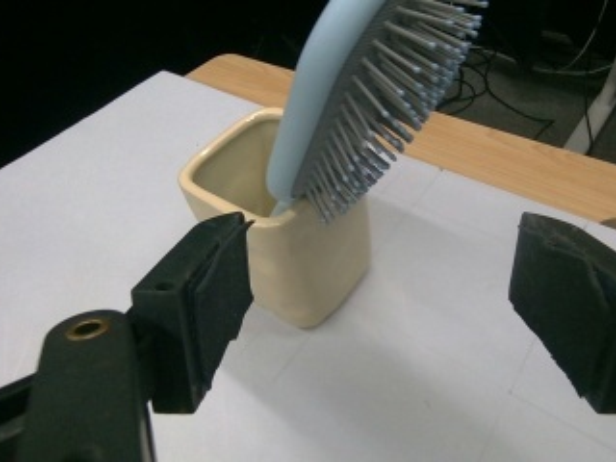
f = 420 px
**Question:** From where the camera stands, is pixel (x=384, y=357) or the light blue hairbrush at (x=362, y=91) closer?
**Answer:** the light blue hairbrush at (x=362, y=91)

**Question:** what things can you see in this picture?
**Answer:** there's a hairbrush standing in a squarish cup on a table, black gripper fingers, and some cables in the background.

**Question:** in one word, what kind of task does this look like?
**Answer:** tidying

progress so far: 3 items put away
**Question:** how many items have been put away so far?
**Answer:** 3 items have been put away so far.

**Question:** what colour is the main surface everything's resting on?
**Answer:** it's white.

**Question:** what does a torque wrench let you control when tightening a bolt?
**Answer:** how much torque is applied

**Question:** What's the range from the camera to pixel (x=355, y=122)? Give it in mm.
**Answer:** ~138 millimetres

**Question:** Based on this photo, what's the distance between the cream square cup at (x=272, y=239) and the light blue hairbrush at (x=362, y=91)? Give it in mm.
**Answer:** ~93 millimetres

**Question:** Is the cream square cup at (x=272, y=239) farther from the camera than pixel (x=424, y=89), or is it the other way around?
**Answer:** the cream square cup at (x=272, y=239)

